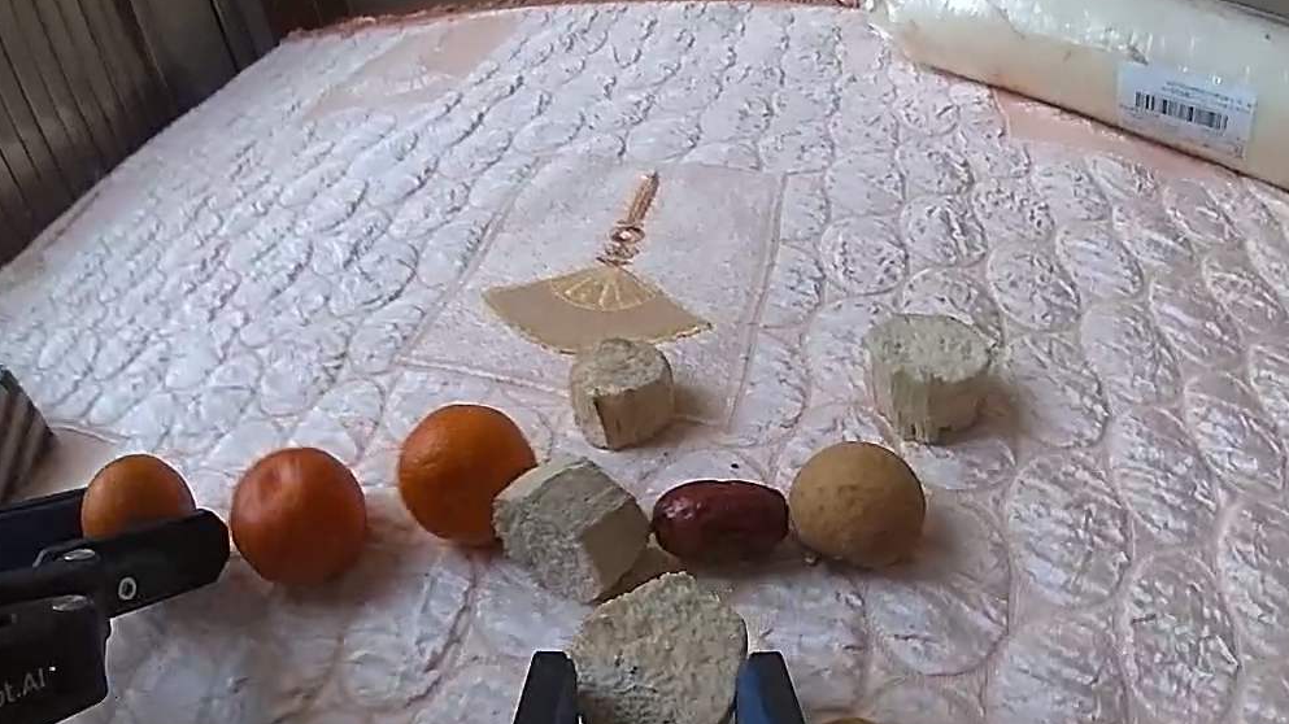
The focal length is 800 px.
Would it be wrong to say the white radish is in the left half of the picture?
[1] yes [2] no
1
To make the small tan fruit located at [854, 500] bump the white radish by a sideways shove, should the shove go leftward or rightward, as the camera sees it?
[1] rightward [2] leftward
1
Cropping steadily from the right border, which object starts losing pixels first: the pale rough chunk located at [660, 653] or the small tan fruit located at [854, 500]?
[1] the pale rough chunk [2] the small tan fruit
2
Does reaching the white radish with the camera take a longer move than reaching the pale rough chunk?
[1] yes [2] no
1
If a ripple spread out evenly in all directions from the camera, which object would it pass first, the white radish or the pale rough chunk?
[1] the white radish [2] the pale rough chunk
2
